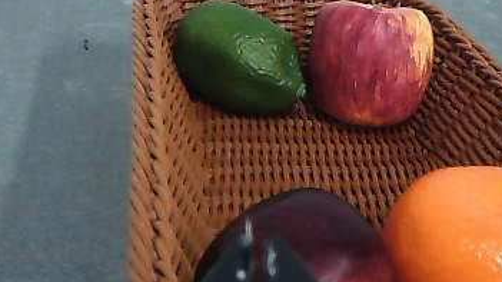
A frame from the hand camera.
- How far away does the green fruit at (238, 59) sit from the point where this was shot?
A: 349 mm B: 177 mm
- A
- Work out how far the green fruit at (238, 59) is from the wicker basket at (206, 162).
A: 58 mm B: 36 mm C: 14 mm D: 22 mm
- A
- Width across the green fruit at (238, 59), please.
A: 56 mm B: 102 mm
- A
